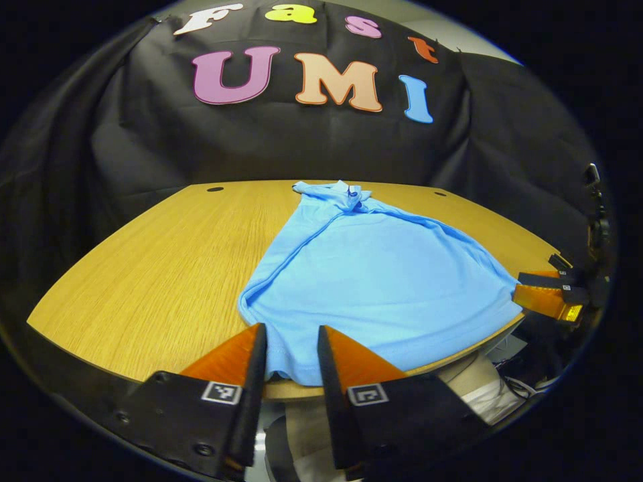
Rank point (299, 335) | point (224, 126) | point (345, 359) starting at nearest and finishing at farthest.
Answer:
point (345, 359), point (299, 335), point (224, 126)

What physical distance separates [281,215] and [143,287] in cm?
27.6

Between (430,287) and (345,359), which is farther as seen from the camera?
(430,287)

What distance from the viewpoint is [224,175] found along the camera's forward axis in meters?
0.666

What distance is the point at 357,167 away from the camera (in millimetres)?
748

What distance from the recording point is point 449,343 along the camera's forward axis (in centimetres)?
14.1

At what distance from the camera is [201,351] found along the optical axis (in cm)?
12.2

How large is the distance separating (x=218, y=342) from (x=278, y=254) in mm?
148

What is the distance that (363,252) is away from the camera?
282 mm

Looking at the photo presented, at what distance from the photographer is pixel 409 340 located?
15.0 centimetres

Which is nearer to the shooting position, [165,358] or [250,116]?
[165,358]

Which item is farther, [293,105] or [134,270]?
[293,105]

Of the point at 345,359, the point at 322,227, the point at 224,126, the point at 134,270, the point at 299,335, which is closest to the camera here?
the point at 345,359

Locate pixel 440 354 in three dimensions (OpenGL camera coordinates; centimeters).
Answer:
(10.2, -10.3, -13.3)

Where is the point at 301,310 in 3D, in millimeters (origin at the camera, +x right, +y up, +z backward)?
(-17, -70, -181)

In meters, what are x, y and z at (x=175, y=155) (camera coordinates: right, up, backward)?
(-0.500, 0.352, -0.570)

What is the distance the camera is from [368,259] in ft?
0.876

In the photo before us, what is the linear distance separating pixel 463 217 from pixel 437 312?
445 mm

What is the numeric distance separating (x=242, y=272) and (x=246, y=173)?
57.8cm

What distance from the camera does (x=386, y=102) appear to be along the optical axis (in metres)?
0.621

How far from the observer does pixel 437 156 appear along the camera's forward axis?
0.762 meters

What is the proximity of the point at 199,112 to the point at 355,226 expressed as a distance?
68.2cm

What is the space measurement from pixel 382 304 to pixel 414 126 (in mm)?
834
